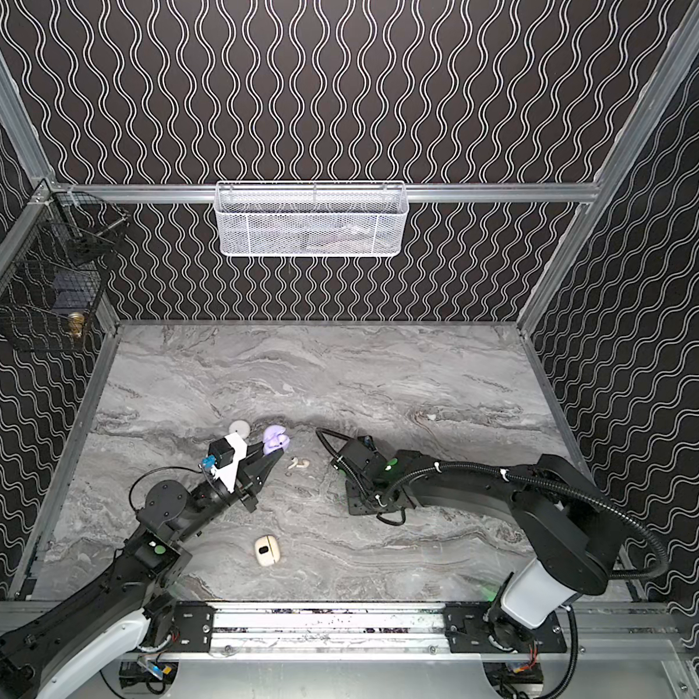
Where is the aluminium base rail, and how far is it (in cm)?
(243, 631), 77.0 cm
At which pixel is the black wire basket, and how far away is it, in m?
(51, 279), 0.946 m
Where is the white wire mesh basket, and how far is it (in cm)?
(296, 219), 103.9 cm
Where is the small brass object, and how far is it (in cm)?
(74, 318), 83.2 cm
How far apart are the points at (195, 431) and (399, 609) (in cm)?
56.1
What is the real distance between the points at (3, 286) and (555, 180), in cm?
112.5
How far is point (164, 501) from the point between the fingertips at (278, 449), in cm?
20.6
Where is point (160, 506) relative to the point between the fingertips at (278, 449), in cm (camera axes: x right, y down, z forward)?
-15.3, 5.1, -13.8
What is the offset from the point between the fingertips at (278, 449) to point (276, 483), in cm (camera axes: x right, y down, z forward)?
-1.4, 11.2, 20.8
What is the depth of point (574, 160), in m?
0.915
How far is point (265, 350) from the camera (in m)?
1.170
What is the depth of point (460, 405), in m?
1.059
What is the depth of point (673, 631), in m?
0.771
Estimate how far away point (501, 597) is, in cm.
65.9
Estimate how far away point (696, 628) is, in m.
0.719
